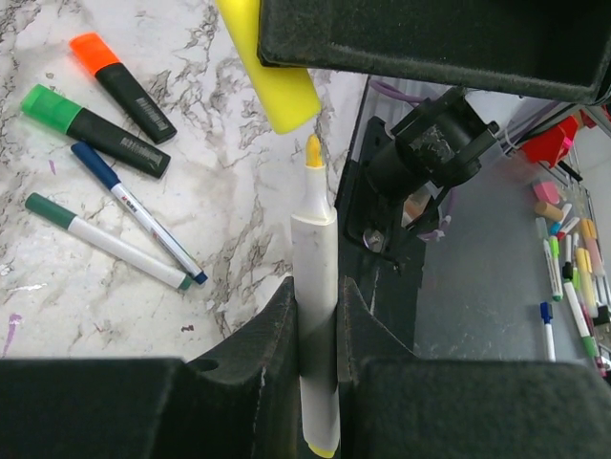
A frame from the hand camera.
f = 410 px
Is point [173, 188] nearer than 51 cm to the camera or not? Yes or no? yes
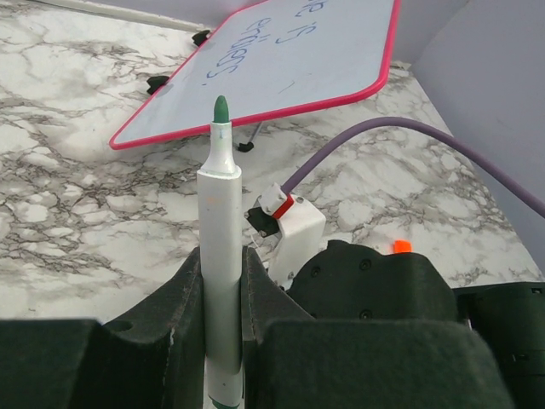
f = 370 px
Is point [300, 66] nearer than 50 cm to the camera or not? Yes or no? yes
